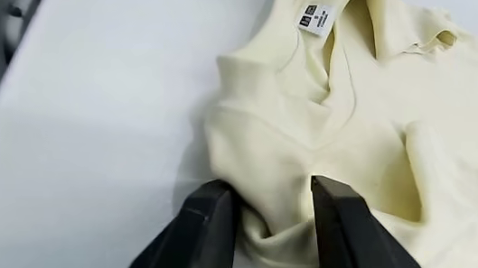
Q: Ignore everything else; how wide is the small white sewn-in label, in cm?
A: 1.8 cm
